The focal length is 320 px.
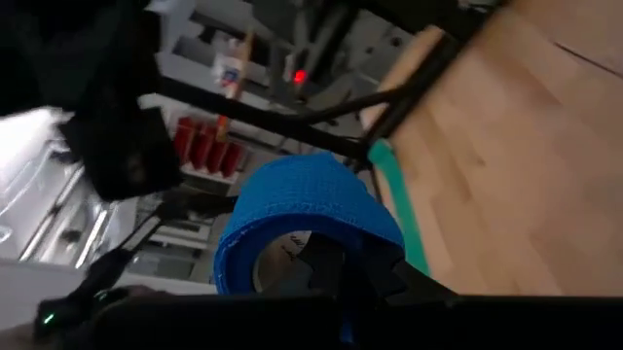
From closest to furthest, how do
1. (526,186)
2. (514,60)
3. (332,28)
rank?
(526,186) < (514,60) < (332,28)

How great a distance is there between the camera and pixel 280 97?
9.216 ft

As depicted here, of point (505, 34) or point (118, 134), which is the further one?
point (505, 34)

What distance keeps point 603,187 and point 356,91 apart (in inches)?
94.78

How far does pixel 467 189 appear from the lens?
517 millimetres

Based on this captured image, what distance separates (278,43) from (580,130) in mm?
2988

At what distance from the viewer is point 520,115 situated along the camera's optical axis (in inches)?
18.34

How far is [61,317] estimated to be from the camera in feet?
1.723

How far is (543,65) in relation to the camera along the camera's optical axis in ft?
1.480

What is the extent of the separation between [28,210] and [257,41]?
3.387 metres

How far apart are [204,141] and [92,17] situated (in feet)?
17.783

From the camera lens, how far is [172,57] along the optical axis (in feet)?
13.982

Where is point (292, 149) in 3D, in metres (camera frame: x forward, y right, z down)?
(3.361, -0.226, -0.289)

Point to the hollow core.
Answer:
(280, 262)

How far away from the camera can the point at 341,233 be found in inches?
3.43

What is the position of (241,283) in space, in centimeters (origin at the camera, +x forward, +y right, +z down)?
(9.5, -2.2, 3.2)

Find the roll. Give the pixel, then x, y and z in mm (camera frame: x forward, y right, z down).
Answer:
[303, 219], at (84, -3, 11)

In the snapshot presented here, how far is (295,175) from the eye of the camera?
99mm

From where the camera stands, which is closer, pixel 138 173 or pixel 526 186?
pixel 138 173
